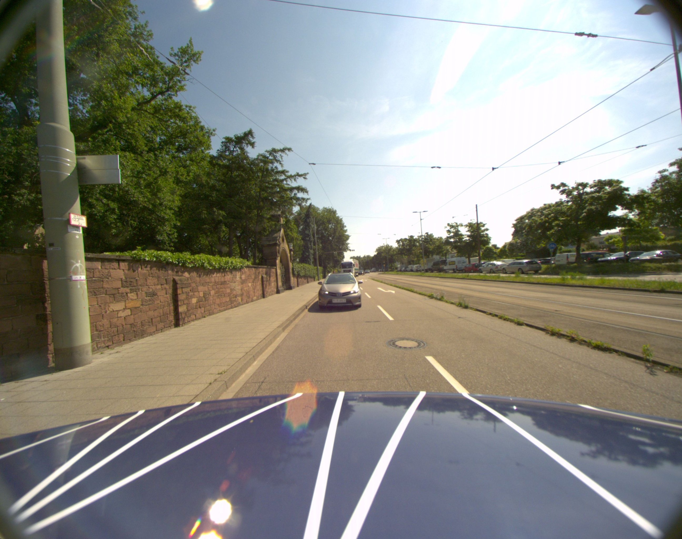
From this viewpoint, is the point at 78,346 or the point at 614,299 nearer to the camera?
the point at 78,346

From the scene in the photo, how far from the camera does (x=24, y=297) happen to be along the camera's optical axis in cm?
336

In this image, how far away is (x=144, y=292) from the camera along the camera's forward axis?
5.94 meters

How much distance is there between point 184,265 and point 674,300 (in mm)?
15604

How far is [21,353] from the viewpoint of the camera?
10.8 ft

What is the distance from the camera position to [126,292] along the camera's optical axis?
5428 mm

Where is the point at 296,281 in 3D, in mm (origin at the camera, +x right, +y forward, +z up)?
(-4560, 23781, -938)

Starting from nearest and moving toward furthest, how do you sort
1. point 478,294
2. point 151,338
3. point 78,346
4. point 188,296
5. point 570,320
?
1. point 78,346
2. point 151,338
3. point 570,320
4. point 188,296
5. point 478,294

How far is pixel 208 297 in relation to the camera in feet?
28.5

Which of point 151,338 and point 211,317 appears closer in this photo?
point 151,338

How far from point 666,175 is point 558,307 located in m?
27.6

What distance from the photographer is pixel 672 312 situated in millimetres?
6431

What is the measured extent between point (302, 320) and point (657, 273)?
82.9 feet

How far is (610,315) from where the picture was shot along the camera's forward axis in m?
6.68

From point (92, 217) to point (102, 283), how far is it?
5877 millimetres

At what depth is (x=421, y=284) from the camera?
21119 mm

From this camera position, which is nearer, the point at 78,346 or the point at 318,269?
the point at 78,346

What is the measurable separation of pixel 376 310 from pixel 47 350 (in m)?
8.44

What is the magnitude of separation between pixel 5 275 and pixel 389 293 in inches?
590

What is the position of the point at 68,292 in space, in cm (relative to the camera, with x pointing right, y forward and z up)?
(-493, 432, -36)

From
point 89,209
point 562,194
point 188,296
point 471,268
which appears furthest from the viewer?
point 471,268

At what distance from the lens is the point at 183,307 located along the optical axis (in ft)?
24.0

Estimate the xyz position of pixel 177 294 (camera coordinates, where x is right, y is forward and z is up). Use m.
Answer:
(-4.89, 7.13, -0.66)
